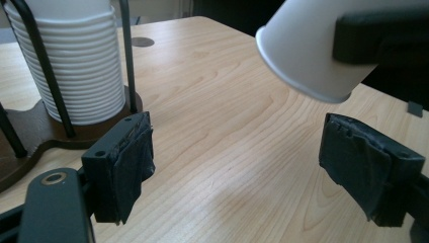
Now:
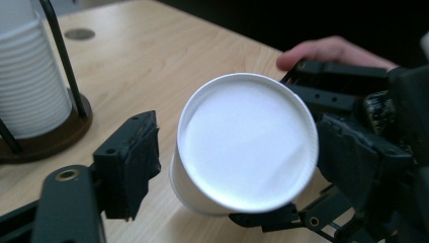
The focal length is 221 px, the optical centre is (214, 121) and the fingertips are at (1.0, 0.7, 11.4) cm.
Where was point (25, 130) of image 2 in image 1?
[81, 116]
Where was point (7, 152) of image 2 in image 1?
[62, 135]
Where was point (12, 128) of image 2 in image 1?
[70, 112]
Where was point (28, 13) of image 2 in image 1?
[105, 6]
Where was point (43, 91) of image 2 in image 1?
[103, 80]
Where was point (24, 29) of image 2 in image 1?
[99, 17]
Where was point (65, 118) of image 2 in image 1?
[117, 112]
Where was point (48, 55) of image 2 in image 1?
[114, 46]
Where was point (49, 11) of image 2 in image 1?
[123, 3]
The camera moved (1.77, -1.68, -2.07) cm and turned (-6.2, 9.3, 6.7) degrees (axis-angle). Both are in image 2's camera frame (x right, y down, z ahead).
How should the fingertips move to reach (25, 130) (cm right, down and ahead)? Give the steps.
In image 1: (81, 116)
Lens distortion: small
With the camera's turn undone = (81, 116) rotated by (6.2, -9.3, -6.7) degrees = (24, 110)
Shift in y = 110 - 130 = -20 px
Pixels from centre = 110 - 121 = -11 px
Depth = (focal length * move down - pixels from centre * move ahead) / shift = (221 * (-1.68) - (-11) * (-2.07)) / (-20) = (-371.28 - 22.77) / (-20) = -394.05 / (-20) = 19.7 cm
Right of the camera: about -17.1 cm
Down from the camera: about 0.8 cm
From the fingertips = (right, down, depth) - fingertips = (-17.1, 0.8, 19.7) - (1.0, 0.7, 11.4) = (-18.1, 0.1, 8.3) cm
Between the fingers? no
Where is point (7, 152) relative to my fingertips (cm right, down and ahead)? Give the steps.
In image 1: (62, 135)
Lens distortion: small
With the camera's turn undone = (62, 135) rotated by (6.2, -9.3, -6.7) degrees = (5, 134)
Shift in y = 134 - 152 = -18 px
Pixels from centre = 134 - 121 = 13 px
Depth = (focal length * move down - pixels from centre * move ahead) / shift = (221 * (-1.68) - 13 * (-2.07)) / (-18) = (-371.28 - (-26.91)) / (-18) = -344.37 / (-18) = 19.1 cm
Right of the camera: about -18.1 cm
Down from the camera: about 2.7 cm
From the fingertips = (right, down, depth) - fingertips = (-18.1, 2.7, 19.1) - (1.0, 0.7, 11.4) = (-19.1, 2.0, 7.7) cm
Between the fingers? no
